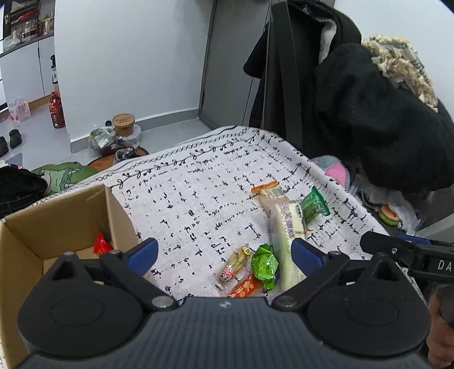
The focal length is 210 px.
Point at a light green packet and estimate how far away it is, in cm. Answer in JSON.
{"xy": [264, 264], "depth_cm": 23.2}
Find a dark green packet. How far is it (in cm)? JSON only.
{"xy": [313, 206], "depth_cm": 29.0}
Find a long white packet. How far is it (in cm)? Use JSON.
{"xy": [287, 227], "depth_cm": 24.7}
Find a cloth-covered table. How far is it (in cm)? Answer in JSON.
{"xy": [199, 182], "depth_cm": 33.2}
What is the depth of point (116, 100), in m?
1.055
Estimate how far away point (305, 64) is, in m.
0.352
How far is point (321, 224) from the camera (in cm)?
30.8
